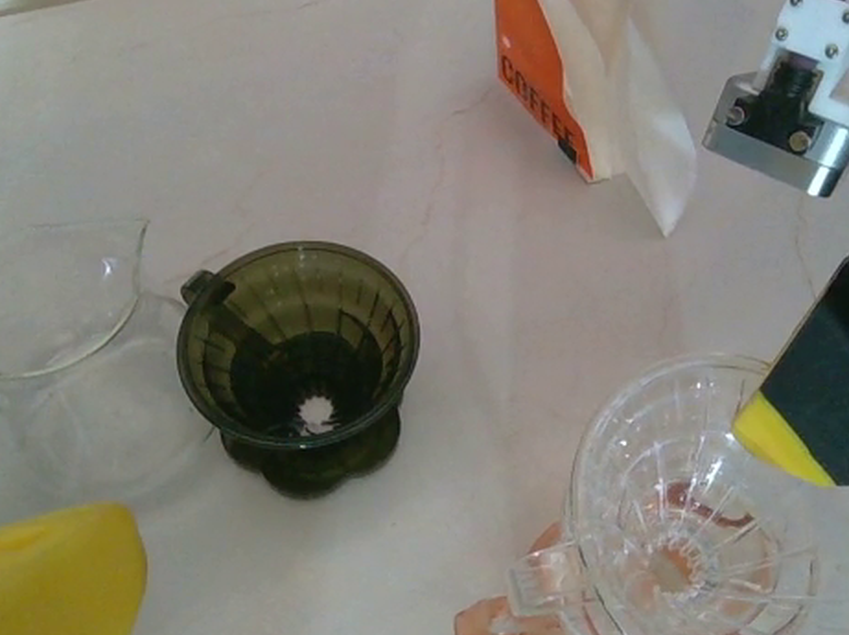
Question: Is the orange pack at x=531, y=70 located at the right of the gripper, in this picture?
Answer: Yes.

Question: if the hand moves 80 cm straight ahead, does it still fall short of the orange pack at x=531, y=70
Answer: No.

